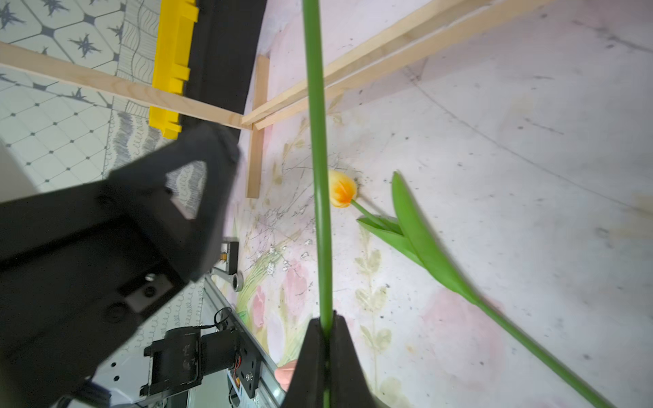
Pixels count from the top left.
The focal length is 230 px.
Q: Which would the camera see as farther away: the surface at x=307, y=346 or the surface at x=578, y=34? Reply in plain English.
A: The surface at x=578, y=34 lies farther out.
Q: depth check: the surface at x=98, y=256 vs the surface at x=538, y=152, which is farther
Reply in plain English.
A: The surface at x=538, y=152 sits farther back.
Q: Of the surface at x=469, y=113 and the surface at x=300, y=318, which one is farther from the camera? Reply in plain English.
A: The surface at x=300, y=318 is more distant.
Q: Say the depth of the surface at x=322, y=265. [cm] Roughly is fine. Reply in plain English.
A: It's about 8 centimeters away.
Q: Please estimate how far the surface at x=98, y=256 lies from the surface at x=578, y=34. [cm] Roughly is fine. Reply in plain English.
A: They're about 28 centimeters apart.
